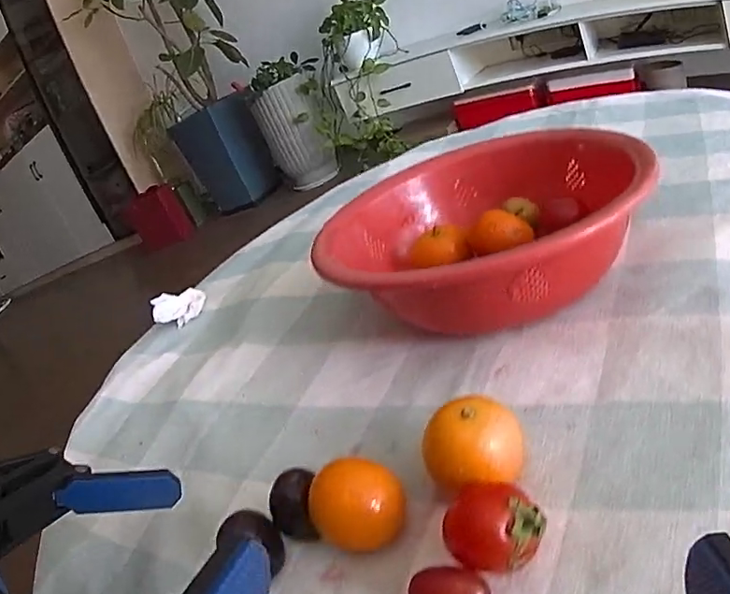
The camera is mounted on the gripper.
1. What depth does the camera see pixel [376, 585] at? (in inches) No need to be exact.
8 inches
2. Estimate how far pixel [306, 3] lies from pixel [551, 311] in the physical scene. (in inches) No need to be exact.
99 inches
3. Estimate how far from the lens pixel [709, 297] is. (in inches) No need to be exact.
9 inches
